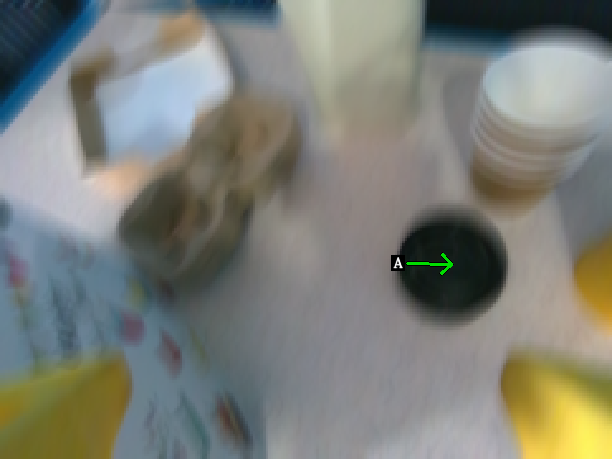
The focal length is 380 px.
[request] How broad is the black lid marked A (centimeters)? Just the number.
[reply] 9.0
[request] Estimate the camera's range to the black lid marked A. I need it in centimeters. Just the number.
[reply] 33.3
